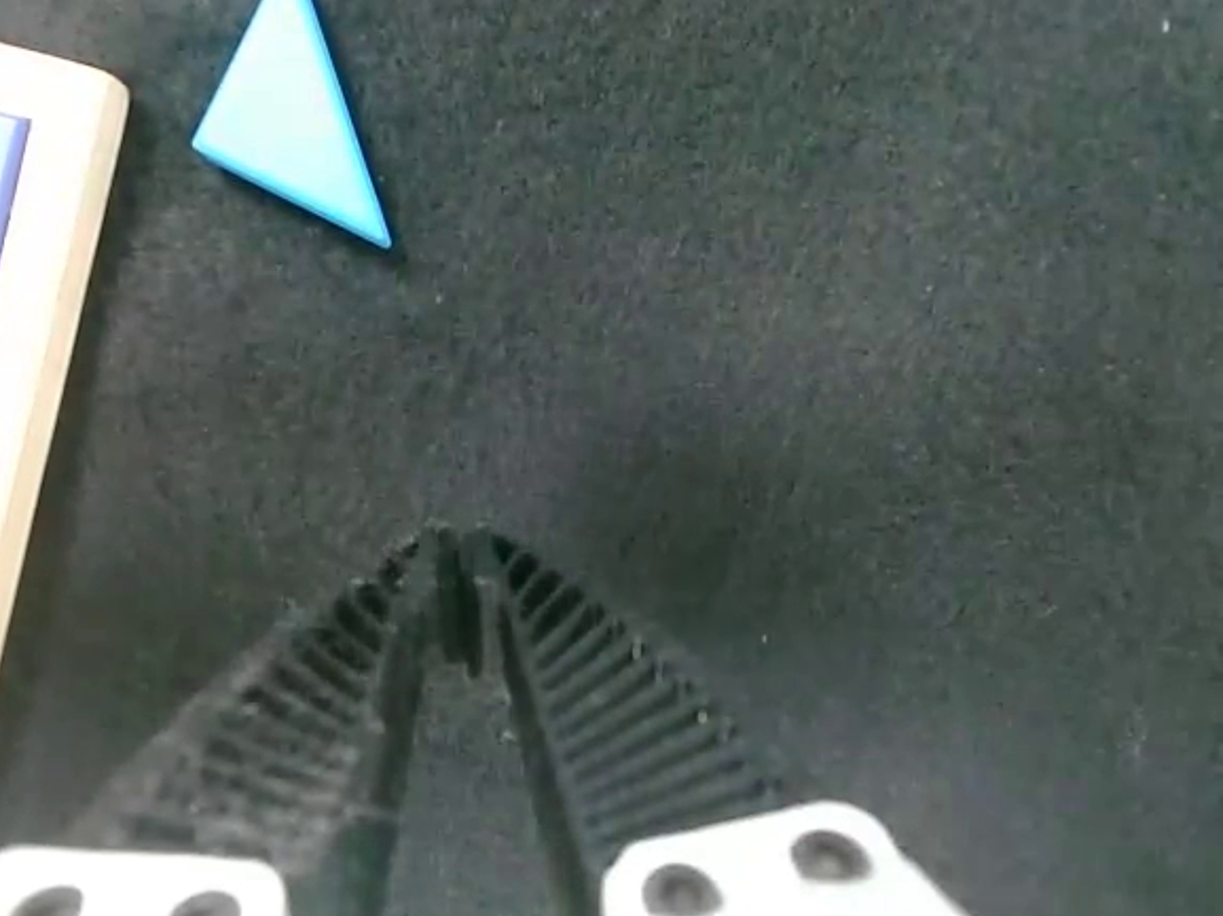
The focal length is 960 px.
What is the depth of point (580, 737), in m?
0.097
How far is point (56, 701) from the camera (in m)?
0.160
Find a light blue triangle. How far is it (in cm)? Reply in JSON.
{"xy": [297, 117], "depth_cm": 15.1}
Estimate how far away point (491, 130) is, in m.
0.159
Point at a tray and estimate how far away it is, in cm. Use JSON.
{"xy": [17, 354], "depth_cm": 15.3}
